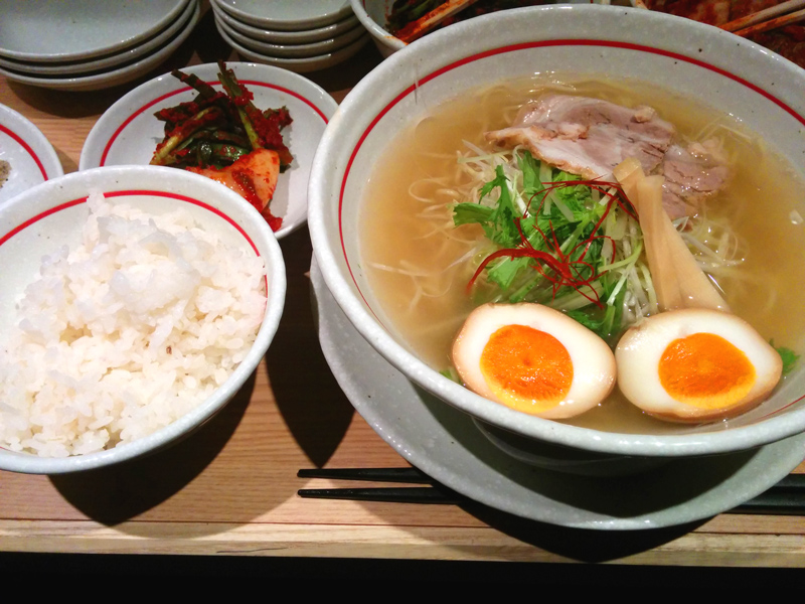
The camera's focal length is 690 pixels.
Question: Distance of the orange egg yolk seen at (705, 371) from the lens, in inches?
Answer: Roughly 8.8 in.

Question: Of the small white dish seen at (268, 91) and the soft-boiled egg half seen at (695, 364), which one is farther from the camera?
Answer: The farther one is the small white dish.

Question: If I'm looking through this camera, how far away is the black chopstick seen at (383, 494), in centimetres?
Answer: 24.7 cm or so.

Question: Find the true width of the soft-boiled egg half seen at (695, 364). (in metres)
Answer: Best guess: 0.036 m.

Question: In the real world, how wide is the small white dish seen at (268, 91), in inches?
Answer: Close to 4.7 in.

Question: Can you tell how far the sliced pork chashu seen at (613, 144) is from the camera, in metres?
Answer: About 0.277 m from the camera.

